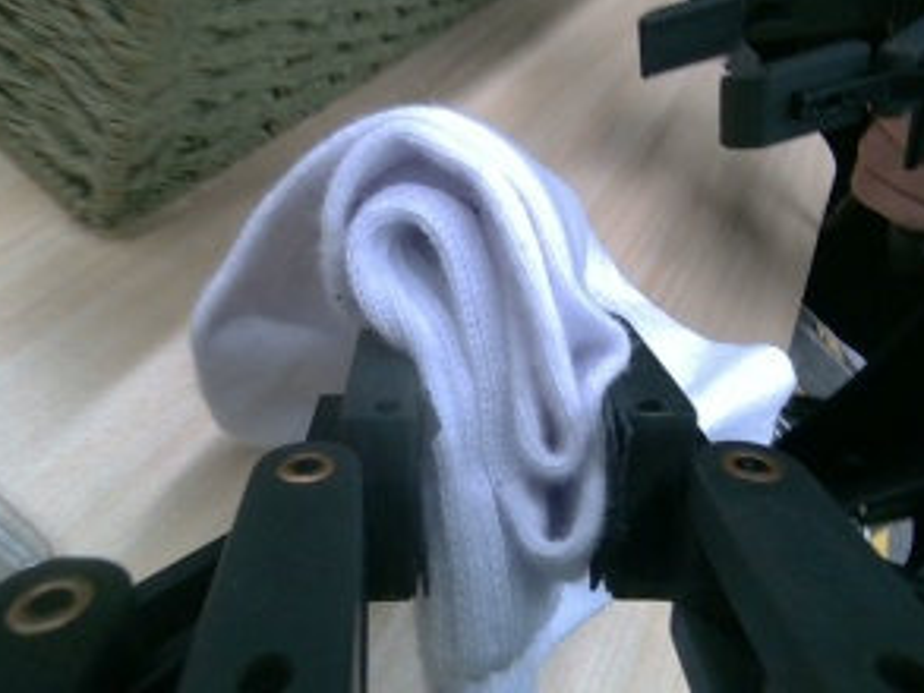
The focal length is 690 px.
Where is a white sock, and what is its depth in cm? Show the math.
Position in the image: (417, 240)
Opposite edges: (265, 198), (601, 512)
Size in the image = √((601 - 265)² + (512 - 198)²) = 460 px
True size ≈ 6.1 cm
Distance from the camera = focal length × true size / size in the image = 690 × 6.1 / 460 = 9.2 cm
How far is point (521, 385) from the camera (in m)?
0.084
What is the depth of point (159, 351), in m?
0.160
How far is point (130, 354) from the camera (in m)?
0.156
